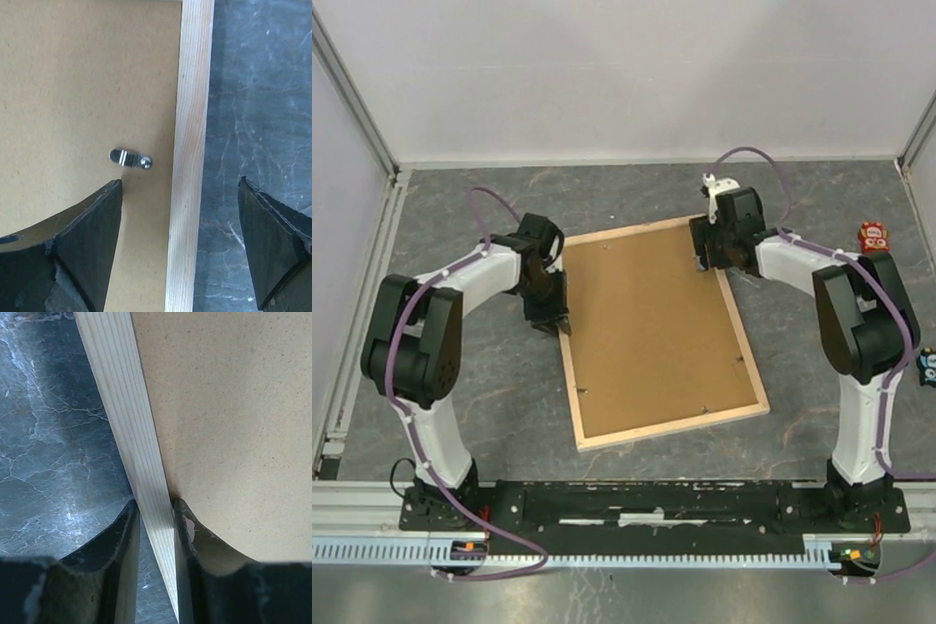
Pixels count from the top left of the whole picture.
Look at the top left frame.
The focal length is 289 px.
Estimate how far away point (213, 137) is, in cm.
16.2
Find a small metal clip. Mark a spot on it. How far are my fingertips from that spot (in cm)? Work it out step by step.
Where the fingertips would meet: pixel (179, 185), depth ≈ 15.0 cm
Small metal clip: pixel (130, 159), depth ≈ 16.0 cm
Ahead = object depth - fingertip depth = 16.0 - 15.0 = 1.0 cm
Right of the fingertips ≈ -2.7 cm
Down from the fingertips ≈ -1.3 cm
Total distance = √(ahead² + right² + down²) = √(1.0² + (-2.7)² + (-1.3)²) = 3.2 cm
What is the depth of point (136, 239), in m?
0.17
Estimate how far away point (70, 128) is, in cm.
16.2
